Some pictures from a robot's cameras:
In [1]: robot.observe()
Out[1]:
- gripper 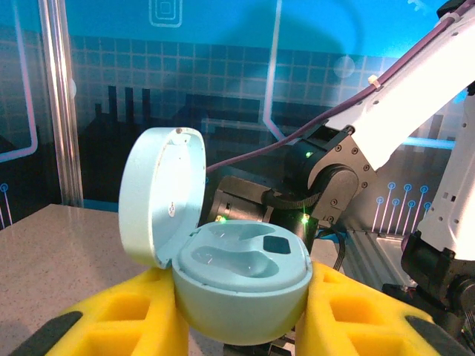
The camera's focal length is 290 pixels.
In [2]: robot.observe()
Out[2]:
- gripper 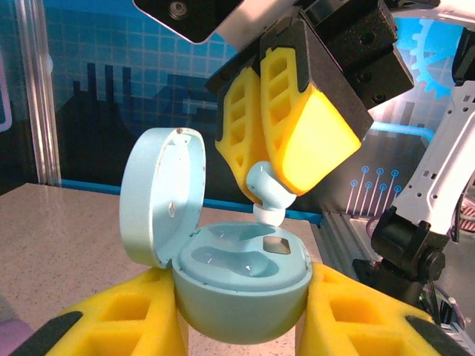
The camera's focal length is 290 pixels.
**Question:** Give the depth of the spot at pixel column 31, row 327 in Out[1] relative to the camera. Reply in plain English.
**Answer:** Looking through the camera, the spot at pixel column 31, row 327 in Out[1] is about 14.9 inches away.

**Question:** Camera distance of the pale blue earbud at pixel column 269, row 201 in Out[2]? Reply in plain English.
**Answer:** The z-distance from the camera to the pale blue earbud at pixel column 269, row 201 in Out[2] is 4.4 inches.

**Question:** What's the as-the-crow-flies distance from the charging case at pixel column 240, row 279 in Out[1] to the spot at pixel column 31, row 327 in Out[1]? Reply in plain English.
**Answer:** The direct distance between the charging case at pixel column 240, row 279 in Out[1] and the spot at pixel column 31, row 327 in Out[1] works out to 17.6 inches.

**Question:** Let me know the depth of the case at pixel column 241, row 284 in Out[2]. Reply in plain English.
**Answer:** From the lens, the case at pixel column 241, row 284 in Out[2] is about 2.6 inches away.

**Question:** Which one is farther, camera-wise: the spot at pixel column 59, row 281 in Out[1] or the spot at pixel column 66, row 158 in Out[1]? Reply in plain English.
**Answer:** Between the spot at pixel column 59, row 281 in Out[1] and the spot at pixel column 66, row 158 in Out[1], the object deeper in the scene is the spot at pixel column 66, row 158 in Out[1].

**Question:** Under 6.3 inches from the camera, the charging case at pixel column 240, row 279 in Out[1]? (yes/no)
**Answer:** Yes.

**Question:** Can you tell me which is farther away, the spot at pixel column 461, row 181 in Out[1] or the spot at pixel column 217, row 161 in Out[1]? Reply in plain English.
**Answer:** Between the spot at pixel column 461, row 181 in Out[1] and the spot at pixel column 217, row 161 in Out[1], the more distant from the lens is the spot at pixel column 217, row 161 in Out[1].

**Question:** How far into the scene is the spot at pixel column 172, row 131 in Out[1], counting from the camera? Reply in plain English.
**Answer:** Relative to the camera, the spot at pixel column 172, row 131 in Out[1] sits at a depth of 3.0 inches.

